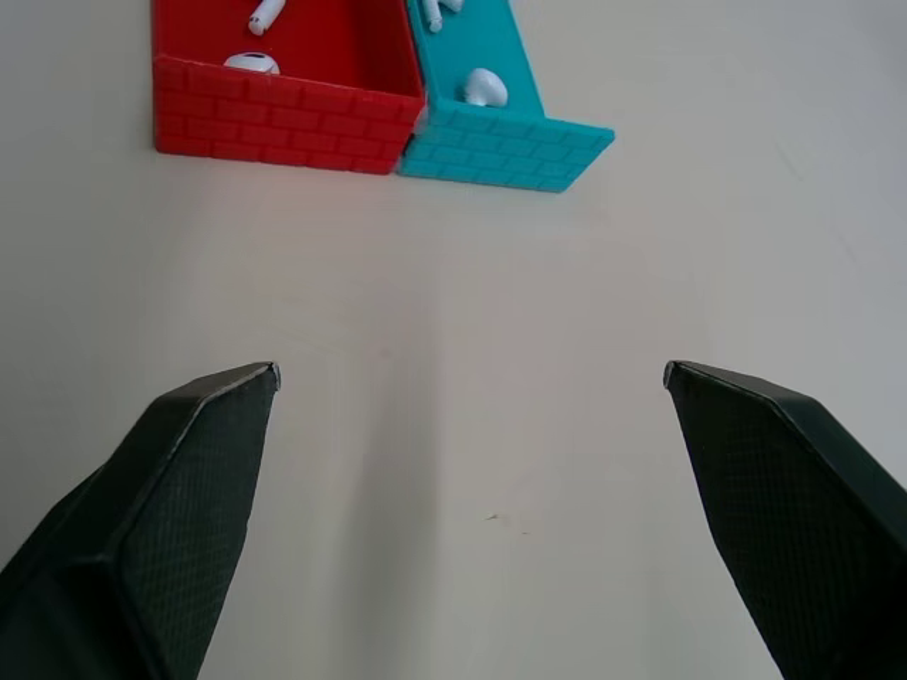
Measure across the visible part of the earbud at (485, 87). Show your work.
True size ≈ 1.8 cm
Edges: (465, 86), (506, 88)
Size in pixels = √((506 - 465)² + (88 - 86)²) = 41 px
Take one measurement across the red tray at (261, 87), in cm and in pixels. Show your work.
True size ≈ 8.4 cm
Edges: (153, 87), (423, 87)
Size in pixels = 423 - 153 = 270 px
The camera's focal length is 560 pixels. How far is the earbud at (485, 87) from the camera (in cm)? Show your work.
Depth = focal length · true size / size in pixels = 560 · 1.8 / 41 = 24.6 cm
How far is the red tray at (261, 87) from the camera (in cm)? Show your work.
Depth = focal length · true size / size in pixels = 560 · 8.4 / 270 = 17.4 cm
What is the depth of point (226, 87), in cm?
16.1
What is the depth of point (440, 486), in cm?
16.7
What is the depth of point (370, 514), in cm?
15.5
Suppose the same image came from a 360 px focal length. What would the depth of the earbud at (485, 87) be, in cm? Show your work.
Depth = focal length · true size / size in pixels = 360 · 1.8 / 41 = 15.8 cm
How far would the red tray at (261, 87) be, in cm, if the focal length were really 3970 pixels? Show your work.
Depth = focal length · true size / size in pixels = 3970 · 8.4 / 270 = 123.5 cm
